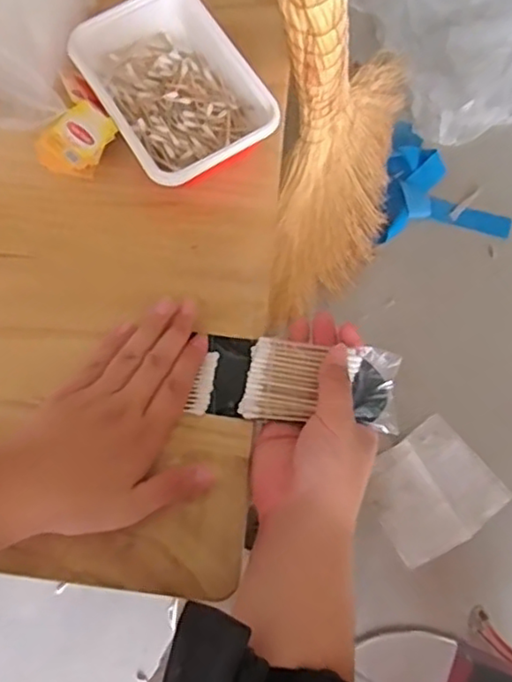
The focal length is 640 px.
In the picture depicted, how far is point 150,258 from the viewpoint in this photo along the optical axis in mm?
496

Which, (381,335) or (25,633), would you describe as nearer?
(25,633)

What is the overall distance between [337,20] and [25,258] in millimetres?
293

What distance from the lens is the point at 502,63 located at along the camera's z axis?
1.136 m

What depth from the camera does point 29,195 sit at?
1.657ft

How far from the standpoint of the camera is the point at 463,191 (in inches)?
42.43

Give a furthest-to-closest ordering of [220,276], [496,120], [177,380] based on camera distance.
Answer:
1. [496,120]
2. [220,276]
3. [177,380]

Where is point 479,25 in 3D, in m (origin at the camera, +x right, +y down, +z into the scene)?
(0.376, -0.536, 1.161)

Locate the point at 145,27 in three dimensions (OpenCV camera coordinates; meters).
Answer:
(-0.095, -0.263, 0.545)

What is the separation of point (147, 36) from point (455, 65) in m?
0.743

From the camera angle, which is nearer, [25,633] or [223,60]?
[223,60]

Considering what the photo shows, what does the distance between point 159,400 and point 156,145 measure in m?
0.207

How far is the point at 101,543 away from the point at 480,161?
922 millimetres

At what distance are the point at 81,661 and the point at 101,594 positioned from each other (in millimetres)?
89

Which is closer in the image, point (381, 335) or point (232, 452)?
point (232, 452)

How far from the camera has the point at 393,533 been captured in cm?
90.3

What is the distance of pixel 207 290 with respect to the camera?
0.495 metres

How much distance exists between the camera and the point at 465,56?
113.9 cm

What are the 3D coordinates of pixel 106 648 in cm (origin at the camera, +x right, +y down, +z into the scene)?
(-20.1, 41.4, 81.8)

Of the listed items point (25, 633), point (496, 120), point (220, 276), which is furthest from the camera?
point (496, 120)

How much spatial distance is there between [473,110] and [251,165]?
719 mm

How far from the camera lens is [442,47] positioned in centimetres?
114.1

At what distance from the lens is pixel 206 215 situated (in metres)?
0.510
